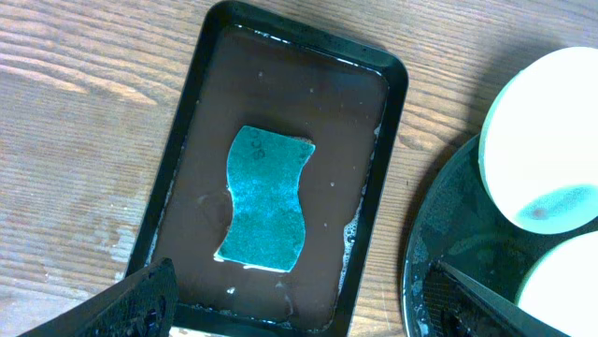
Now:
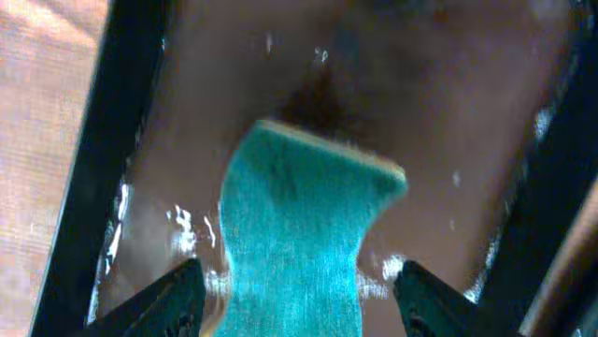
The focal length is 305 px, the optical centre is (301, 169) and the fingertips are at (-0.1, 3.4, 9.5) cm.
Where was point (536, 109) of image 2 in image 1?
[374, 128]
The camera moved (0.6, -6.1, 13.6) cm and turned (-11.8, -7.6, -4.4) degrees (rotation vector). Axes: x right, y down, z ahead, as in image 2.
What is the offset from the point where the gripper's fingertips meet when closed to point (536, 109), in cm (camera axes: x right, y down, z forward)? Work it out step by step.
Match in image 1: (374, 128)
Lens distortion: small
Corrected for the turn = (374, 128) rotated by (11.8, 7.6, 4.4) degrees = (429, 66)
Shift in x = 429 - 536 = -107 px
Pixels from centre = 429 - 301 = 128 px
Depth = (focal length × move right - pixels from centre × move ahead) / shift = (305 × 0.6 - 128 × 13.6) / (-107) = (183 - 1740.8) / (-107) = -1557.8 / (-107) = 14.6 cm
Right of the camera ≈ 11.5 cm
Down from the camera ≈ -2.9 cm
From the fingertips = (right, down, depth) - fingertips = (11.5, -2.9, 14.6) - (-0.1, 3.4, 9.5) = (11.6, -6.3, 5.1) cm
Between the fingers? no
